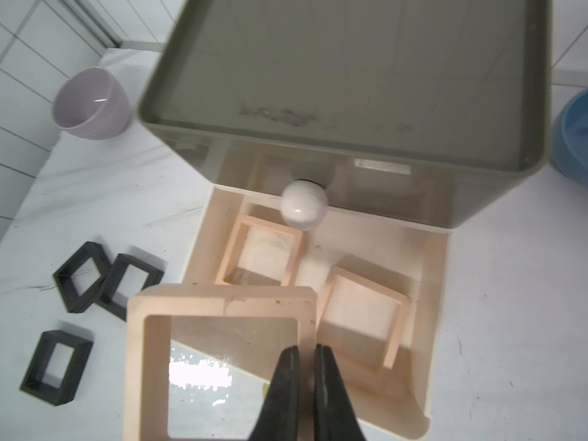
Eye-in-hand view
range to the spot at pixel (x=546, y=253): 25.8 cm.
measured depth of the spot at pixel (x=186, y=306): 8.6 cm.
camera-to-spot at pixel (x=215, y=107) distance: 13.1 cm.
the spot at pixel (x=120, y=71) distance from the spot at pixel (x=186, y=306): 62.5 cm.
the spot at pixel (x=120, y=71) depth value: 52.7 cm.
depth to the spot at pixel (x=41, y=49): 43.8 cm.
range to the spot at pixel (x=462, y=133): 10.1 cm.
